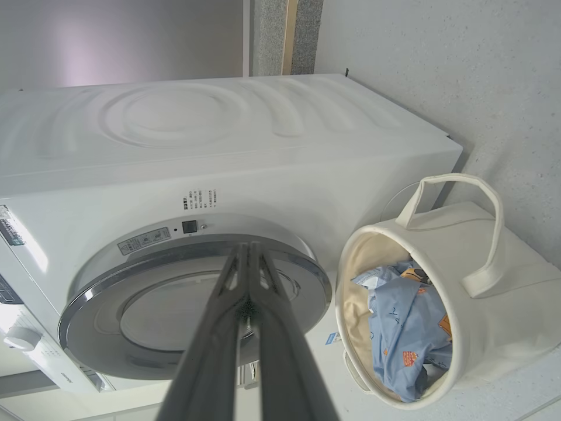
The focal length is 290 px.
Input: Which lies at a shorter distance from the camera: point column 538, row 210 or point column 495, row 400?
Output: Point column 538, row 210
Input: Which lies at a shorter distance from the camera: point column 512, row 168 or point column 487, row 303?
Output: Point column 487, row 303
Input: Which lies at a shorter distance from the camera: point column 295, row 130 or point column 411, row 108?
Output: Point column 295, row 130
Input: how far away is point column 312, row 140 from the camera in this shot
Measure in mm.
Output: About 459 millimeters
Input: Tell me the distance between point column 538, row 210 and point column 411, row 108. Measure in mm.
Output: About 300 millimeters
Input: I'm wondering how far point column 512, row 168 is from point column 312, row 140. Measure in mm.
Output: About 297 millimeters
